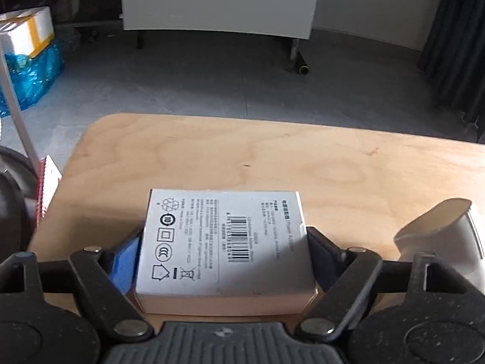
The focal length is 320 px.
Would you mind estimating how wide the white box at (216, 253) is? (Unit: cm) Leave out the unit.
7.0
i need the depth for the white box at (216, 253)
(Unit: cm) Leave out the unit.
12.6
